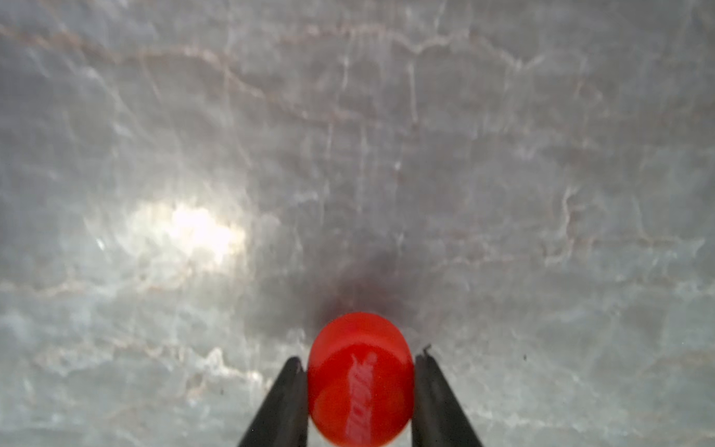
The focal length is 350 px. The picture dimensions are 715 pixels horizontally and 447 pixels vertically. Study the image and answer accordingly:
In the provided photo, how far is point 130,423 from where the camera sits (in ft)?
0.381

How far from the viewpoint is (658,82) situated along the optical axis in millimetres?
86

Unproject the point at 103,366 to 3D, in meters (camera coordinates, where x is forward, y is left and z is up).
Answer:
(0.107, 0.074, -0.038)

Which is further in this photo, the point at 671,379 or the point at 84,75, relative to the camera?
the point at 671,379

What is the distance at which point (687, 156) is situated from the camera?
0.095 metres

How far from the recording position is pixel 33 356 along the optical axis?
10.4cm

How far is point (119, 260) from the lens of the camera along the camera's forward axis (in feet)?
0.309

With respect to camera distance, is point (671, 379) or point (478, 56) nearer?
point (478, 56)

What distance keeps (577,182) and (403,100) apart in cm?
5.4

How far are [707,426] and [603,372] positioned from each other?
0.179 feet

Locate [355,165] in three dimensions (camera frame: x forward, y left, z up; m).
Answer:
(0.089, 0.000, 0.014)

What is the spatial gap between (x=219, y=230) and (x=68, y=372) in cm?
6.3

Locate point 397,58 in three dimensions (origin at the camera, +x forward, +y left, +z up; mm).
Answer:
(79, -9, 37)

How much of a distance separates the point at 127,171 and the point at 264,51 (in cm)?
4.4

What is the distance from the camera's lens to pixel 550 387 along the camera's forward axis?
0.410ft

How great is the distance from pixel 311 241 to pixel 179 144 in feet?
0.132

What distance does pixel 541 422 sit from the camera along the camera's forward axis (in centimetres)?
13.1

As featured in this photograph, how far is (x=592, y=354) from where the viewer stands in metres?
0.121

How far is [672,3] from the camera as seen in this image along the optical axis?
79 mm

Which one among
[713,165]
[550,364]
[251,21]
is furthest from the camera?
[550,364]

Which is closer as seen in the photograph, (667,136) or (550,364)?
(667,136)

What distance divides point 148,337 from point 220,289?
26mm

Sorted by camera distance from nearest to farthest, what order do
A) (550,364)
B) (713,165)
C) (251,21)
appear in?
(251,21) < (713,165) < (550,364)
